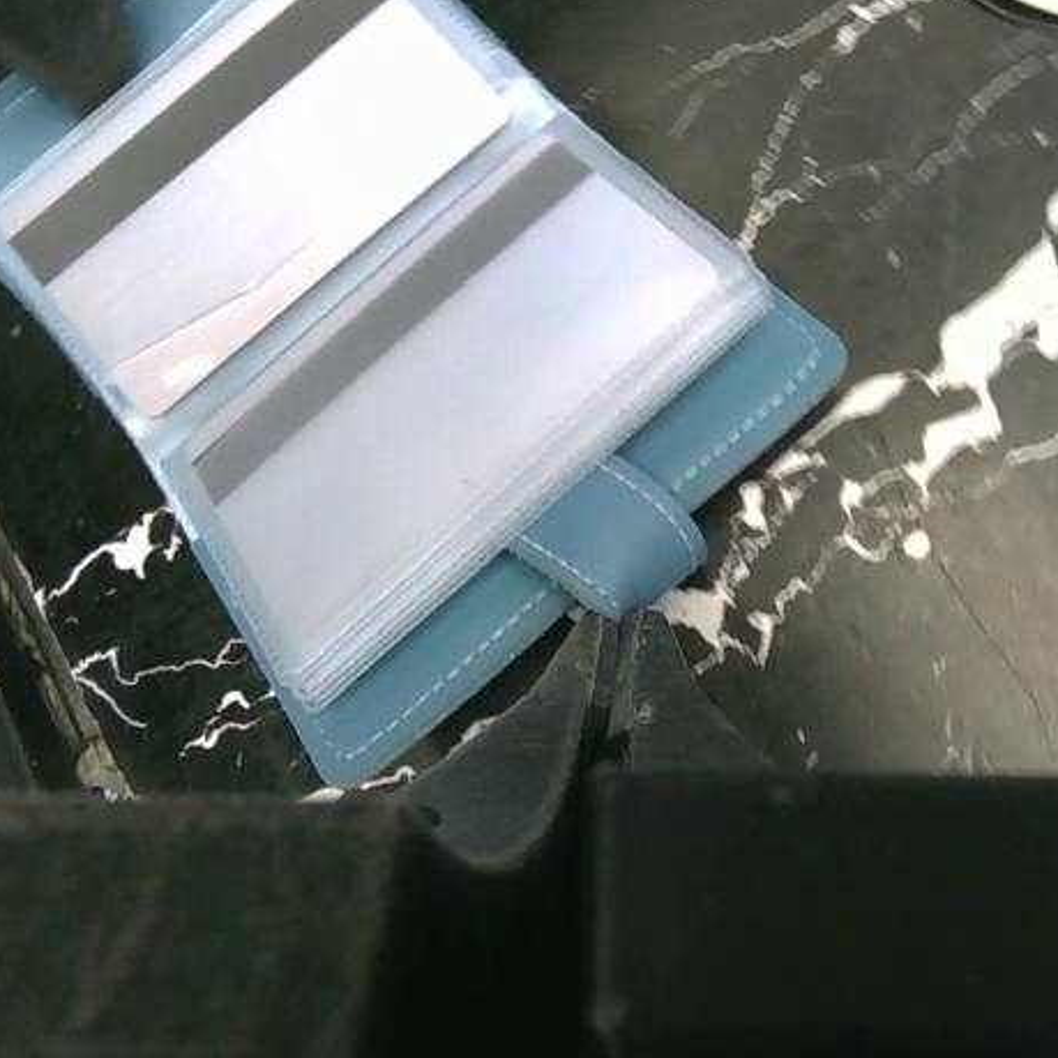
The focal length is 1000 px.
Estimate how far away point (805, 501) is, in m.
0.172
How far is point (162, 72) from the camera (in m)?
0.188
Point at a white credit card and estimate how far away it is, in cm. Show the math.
Location: (240, 176)
Endpoints: (68, 319), (426, 18)
Size in the image = √((426 - 68)² + (319 - 18)²) = 468 px
Physical size ≈ 8.7 cm
Depth = focal length · physical size / size in the image = 1000 · 8.7 / 468 = 18.6 cm
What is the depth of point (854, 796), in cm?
3.4
